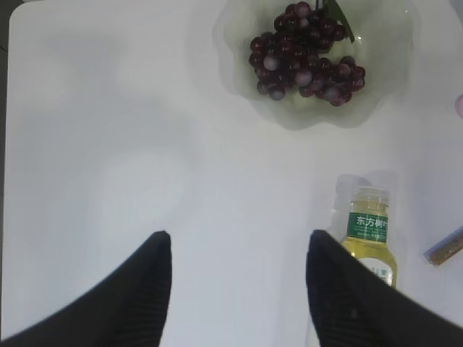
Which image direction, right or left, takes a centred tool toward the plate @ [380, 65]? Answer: Right
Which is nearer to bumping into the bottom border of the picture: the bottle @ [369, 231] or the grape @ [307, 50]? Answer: The bottle
